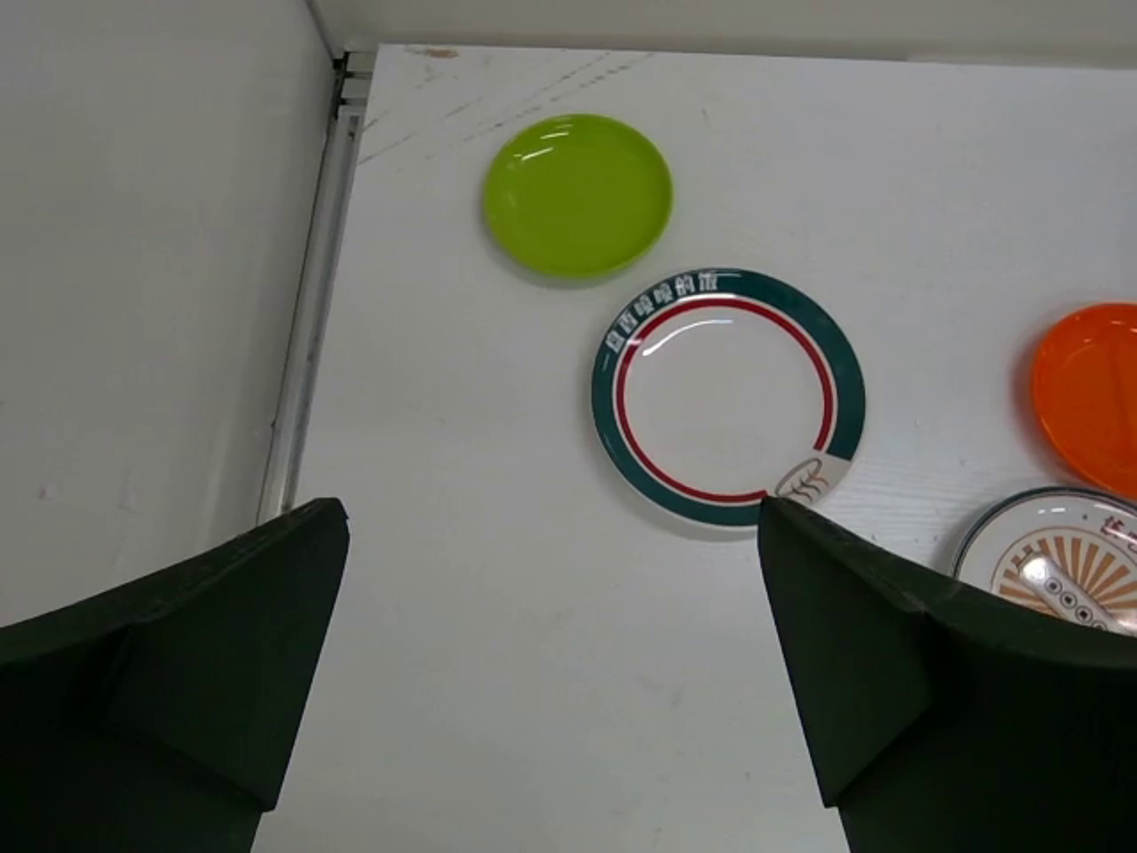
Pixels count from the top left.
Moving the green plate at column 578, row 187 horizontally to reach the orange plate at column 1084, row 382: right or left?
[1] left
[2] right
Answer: [2]
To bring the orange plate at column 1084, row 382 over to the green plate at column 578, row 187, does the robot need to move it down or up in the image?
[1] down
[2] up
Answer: [2]
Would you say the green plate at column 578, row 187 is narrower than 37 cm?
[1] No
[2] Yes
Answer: [2]
